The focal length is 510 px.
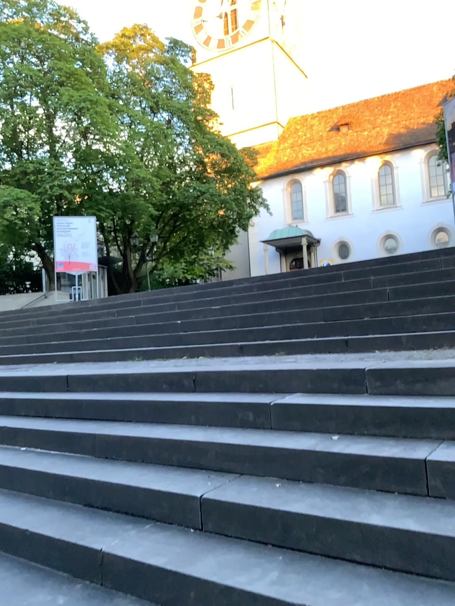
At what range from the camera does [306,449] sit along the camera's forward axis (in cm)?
230

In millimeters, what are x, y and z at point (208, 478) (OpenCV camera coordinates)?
(-86, 870, 2424)

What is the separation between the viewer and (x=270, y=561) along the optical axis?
1790 millimetres

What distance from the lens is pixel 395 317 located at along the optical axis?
4.59 metres

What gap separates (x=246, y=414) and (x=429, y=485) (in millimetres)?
1108

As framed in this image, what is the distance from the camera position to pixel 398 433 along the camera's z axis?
228cm

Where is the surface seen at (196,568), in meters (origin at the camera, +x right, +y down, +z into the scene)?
(-0.10, 0.96, 1.78)

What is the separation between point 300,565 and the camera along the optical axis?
174 centimetres

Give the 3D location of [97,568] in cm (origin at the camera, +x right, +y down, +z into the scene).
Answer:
(-53, 111, 207)

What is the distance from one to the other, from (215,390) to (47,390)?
1670mm

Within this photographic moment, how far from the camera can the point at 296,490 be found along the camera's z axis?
2133 millimetres

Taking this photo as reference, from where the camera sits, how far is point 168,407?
3.26 metres

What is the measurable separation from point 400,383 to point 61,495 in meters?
1.91

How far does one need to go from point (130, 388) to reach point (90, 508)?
1351 millimetres

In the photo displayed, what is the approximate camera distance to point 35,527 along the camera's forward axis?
7.67ft

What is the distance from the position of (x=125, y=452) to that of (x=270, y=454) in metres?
0.95

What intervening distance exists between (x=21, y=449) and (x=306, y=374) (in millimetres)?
1855

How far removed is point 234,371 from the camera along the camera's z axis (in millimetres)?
3363
